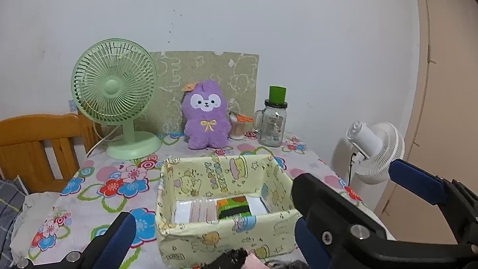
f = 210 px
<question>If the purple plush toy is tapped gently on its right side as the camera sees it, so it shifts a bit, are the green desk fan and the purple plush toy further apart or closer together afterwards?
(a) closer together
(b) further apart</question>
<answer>a</answer>
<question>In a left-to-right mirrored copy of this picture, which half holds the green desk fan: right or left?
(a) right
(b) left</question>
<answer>a</answer>
